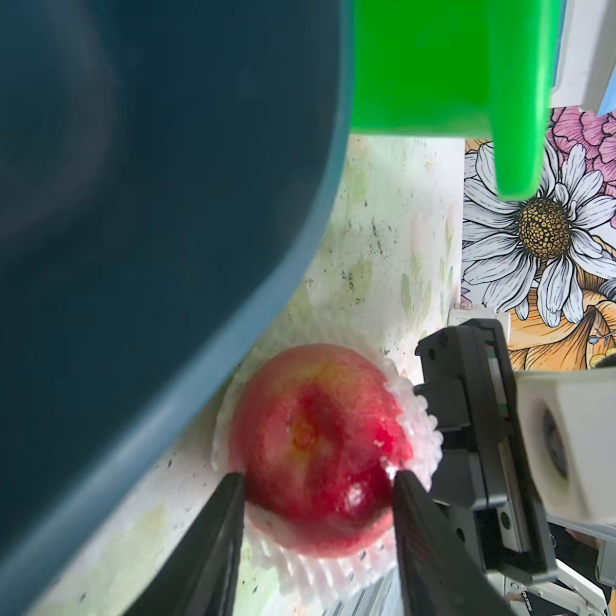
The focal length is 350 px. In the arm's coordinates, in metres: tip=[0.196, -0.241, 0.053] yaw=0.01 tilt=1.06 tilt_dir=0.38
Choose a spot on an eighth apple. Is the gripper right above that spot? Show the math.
Eighth apple: pixel (316, 427)
Spot straight below the gripper: (323, 493)
Offset right in the image ≈ 0.006 m (measured in the arm's xy plane; from this camera angle, the point appears left of the landing spot)
Offset up in the image ≈ 0.014 m
Image right, in the arm's axes = (cos(yaw), sin(yaw)) = (cos(0.01), sin(0.01)) = (1.000, 0.010)
Image up, in the arm's axes = (-sin(yaw), cos(yaw)) = (-0.010, 1.000)
Move = offset right × image right + offset up × image up = 0.006 × (1.000, 0.010) + 0.014 × (-0.010, 1.000) = (0.006, 0.014) m
Goal = tip + move = (0.196, -0.241) + (0.006, 0.014) = (0.202, -0.227) m
Length of the move = √(0.006² + 0.014²) = 0.015 m
Lined up (within 0.02 m)? 0.015 < 0.02, so yes
